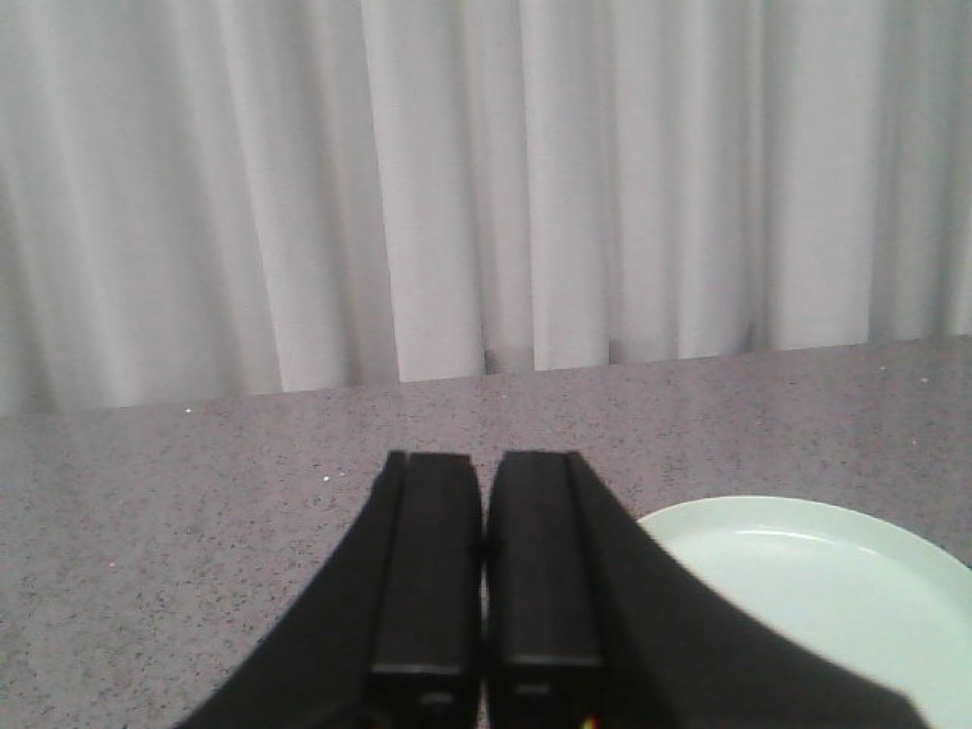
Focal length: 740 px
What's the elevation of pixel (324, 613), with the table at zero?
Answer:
approximately 8.4 inches
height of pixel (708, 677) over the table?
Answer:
approximately 8.3 inches
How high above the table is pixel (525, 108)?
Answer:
approximately 9.5 inches
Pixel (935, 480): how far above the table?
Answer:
approximately 0.0 inches
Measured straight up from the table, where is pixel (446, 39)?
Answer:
approximately 12.0 inches
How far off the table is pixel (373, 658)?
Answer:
approximately 8.3 inches
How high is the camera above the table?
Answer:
approximately 10.3 inches
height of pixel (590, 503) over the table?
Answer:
approximately 8.2 inches
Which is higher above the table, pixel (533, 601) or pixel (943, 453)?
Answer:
pixel (533, 601)
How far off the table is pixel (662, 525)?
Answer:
approximately 0.7 inches
